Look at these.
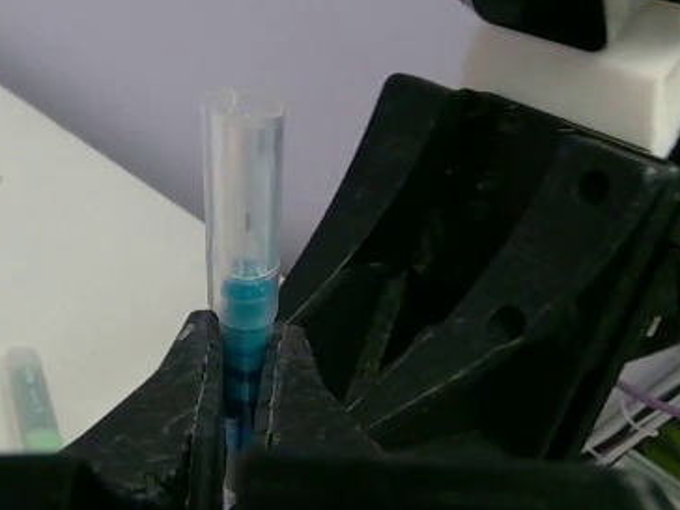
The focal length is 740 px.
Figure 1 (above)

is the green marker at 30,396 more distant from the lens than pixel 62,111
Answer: no
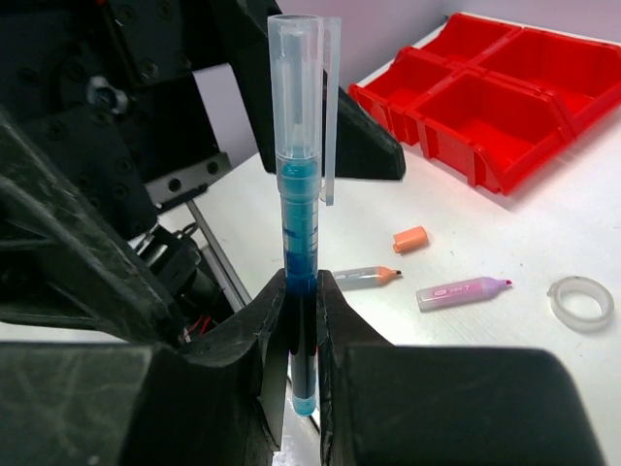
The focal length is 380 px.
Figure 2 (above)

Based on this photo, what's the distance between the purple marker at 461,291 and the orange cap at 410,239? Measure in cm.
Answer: about 9.4 centimetres
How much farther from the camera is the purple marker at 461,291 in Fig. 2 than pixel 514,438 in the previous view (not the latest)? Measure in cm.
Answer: 24.2 centimetres
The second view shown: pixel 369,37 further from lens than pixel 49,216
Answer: yes
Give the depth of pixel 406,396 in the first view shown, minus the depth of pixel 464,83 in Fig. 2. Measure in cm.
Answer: -40.2 centimetres
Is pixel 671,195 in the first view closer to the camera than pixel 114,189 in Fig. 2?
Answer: no
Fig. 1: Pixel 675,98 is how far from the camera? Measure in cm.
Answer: about 17.6 centimetres
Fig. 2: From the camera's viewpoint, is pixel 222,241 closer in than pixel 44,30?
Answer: no
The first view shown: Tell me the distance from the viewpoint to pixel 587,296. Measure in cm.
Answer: about 16.7 centimetres
